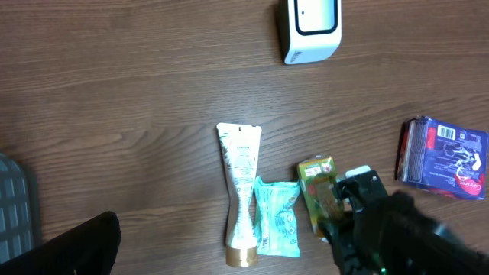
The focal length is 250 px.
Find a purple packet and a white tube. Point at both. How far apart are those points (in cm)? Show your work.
Purple packet: pixel (444, 148), depth ≈ 41.3 cm
White tube: pixel (238, 136), depth ≈ 39.0 cm
Difference in the image plane ≈ 34.6 cm
Depth difference = 41.3 − 39.0 = 2.3 cm
Straight-line distance = √(difference in the image plane² + depth difference²) = √(34.6² + 2.3²) = 34.7 cm
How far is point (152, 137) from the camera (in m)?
0.396
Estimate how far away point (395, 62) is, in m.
0.479
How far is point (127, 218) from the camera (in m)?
0.380
